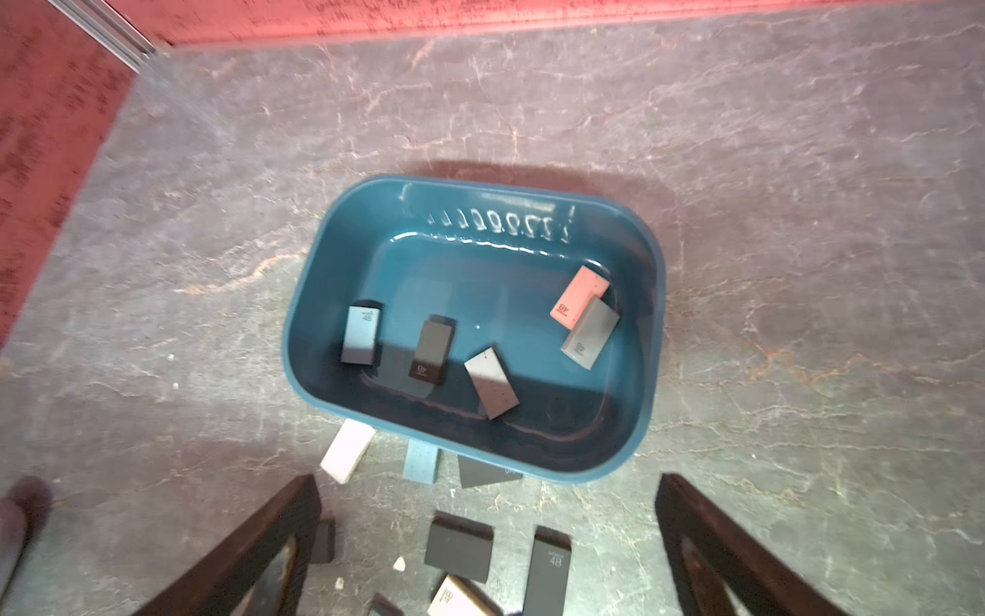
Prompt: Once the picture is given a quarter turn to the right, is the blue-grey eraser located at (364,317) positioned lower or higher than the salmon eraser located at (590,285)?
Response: Higher

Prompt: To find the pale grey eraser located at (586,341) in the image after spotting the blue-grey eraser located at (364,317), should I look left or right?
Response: Right

